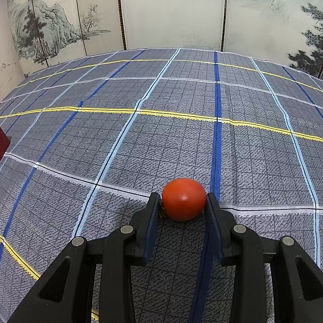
What's the actual width across the glossier red tomato located at [184, 198]?
Options: 77 mm | 47 mm | 29 mm

29 mm

What distance separates the cloth located at [155, 140] from the camera?
Options: 169 mm | 57 mm | 98 mm | 292 mm

169 mm

What's the range from the camera to the glossier red tomato located at [184, 198]?
Options: 101 mm | 39 mm | 62 mm

101 mm

